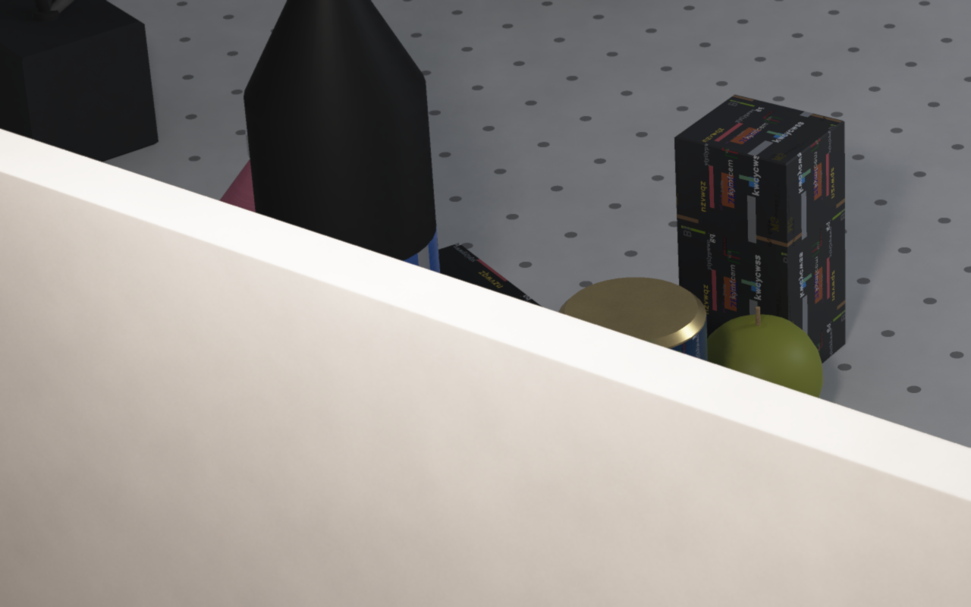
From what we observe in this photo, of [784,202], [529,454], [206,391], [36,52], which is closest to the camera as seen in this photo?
[529,454]

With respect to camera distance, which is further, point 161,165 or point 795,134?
point 161,165

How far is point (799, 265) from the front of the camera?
1694 mm

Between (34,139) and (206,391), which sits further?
(34,139)

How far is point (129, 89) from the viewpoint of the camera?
2.007 m

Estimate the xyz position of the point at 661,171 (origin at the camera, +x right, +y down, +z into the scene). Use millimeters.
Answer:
(108, -81, 1961)

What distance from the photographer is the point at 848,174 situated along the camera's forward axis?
1944mm

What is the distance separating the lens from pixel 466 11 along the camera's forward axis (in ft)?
7.191

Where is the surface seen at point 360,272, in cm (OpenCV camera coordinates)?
(-3.4, -0.8, 86.0)

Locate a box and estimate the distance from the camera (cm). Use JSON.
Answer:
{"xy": [765, 217], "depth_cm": 167.8}

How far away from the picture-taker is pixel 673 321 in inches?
61.88

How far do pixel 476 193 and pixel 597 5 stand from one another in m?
0.287

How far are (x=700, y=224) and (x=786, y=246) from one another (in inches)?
2.09

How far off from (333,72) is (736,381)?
0.727 metres

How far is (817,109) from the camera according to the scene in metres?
2.025

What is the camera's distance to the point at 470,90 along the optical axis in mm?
2080

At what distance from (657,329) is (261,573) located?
2.156ft

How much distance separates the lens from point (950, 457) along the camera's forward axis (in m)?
0.761
